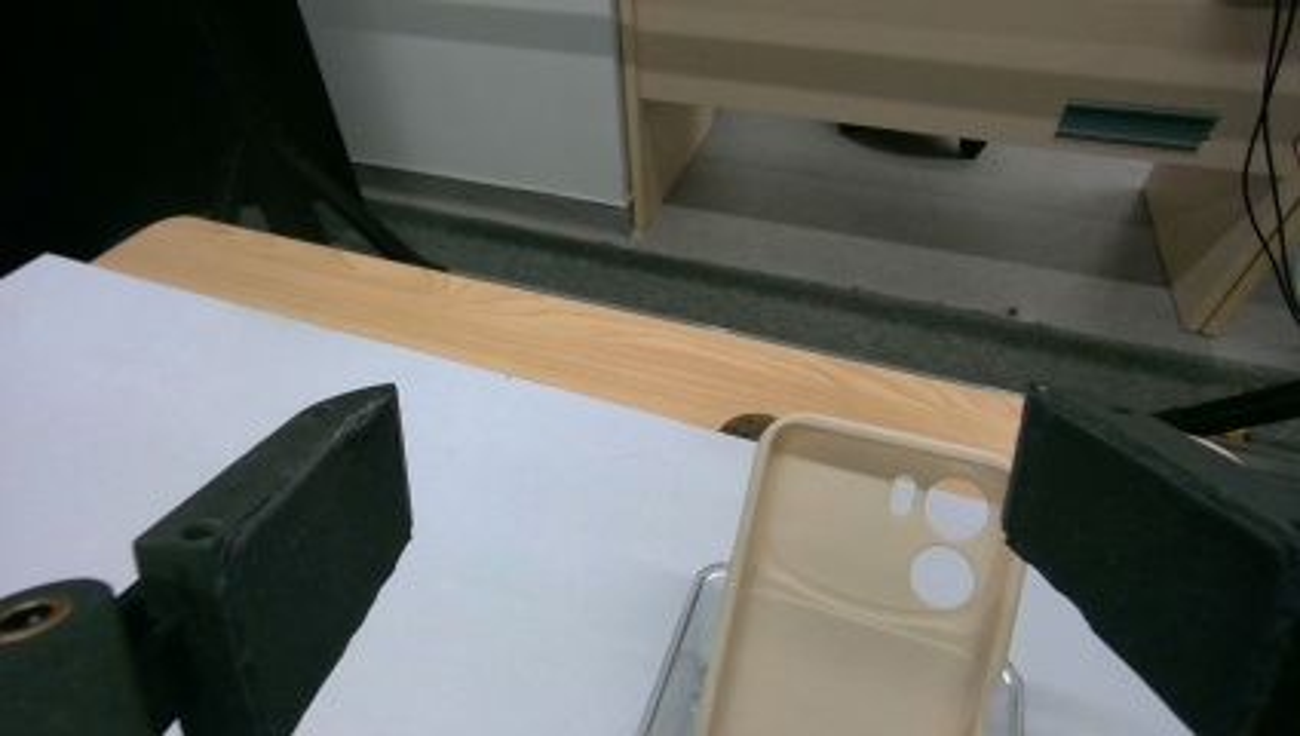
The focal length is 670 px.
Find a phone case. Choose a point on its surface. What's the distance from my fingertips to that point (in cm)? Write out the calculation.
Where the fingertips would meet: at (700, 406), depth ≈ 11.2 cm
Phone case: at (866, 590), depth ≈ 20.4 cm
Ahead = object depth - fingertip depth = 20.4 - 11.2 = 9.2 cm
Right of the fingertips ≈ 5.8 cm
Down from the fingertips ≈ 6.2 cm
Distance = √(ahead² + right² + down²) = √(9.2² + 5.8² + 6.2²) = 12.5 cm
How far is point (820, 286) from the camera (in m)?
1.465
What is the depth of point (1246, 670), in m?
0.062
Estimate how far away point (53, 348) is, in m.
0.425
